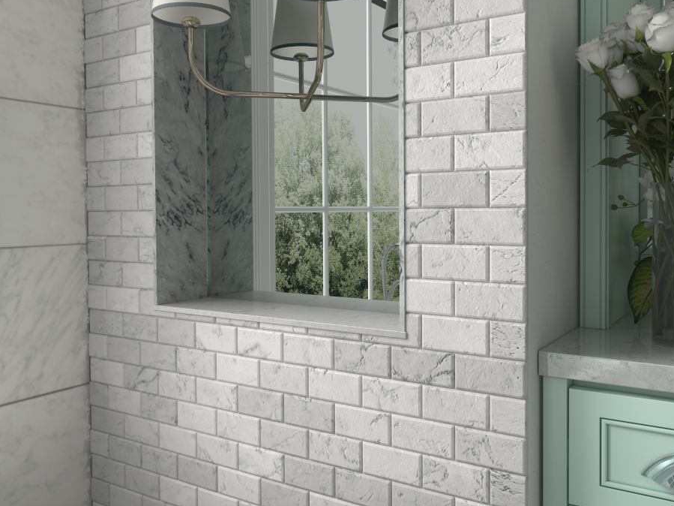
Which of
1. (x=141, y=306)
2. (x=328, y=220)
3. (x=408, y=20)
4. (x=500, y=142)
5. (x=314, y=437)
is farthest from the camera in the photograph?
(x=141, y=306)

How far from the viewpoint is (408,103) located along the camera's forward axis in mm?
1265

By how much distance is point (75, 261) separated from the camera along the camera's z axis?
1786 millimetres

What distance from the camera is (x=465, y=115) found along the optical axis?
1.20 m

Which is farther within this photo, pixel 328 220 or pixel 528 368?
pixel 328 220

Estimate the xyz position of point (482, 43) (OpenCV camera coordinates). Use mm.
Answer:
(259, -373, 1173)

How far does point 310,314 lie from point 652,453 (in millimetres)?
724

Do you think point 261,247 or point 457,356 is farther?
point 261,247

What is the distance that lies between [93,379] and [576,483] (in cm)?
126

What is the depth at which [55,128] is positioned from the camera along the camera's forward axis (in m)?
1.72

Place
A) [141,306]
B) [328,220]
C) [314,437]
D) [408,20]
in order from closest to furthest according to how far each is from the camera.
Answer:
[408,20], [314,437], [328,220], [141,306]

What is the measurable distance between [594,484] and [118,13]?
1.54 metres

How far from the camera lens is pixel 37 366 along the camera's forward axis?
1704 mm

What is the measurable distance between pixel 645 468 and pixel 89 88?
1574mm

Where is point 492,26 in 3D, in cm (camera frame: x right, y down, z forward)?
(27, -40, 116)

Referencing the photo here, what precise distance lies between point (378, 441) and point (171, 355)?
23.6 inches

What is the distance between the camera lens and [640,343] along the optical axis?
1.29 m

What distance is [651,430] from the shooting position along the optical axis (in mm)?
1135

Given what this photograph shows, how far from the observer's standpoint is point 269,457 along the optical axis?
1.50 m

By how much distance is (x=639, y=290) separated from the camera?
4.77 ft

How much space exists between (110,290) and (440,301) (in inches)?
37.5

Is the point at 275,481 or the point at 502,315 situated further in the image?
the point at 275,481

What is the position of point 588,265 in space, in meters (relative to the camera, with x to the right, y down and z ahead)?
(0.54, 0.03, 1.45)
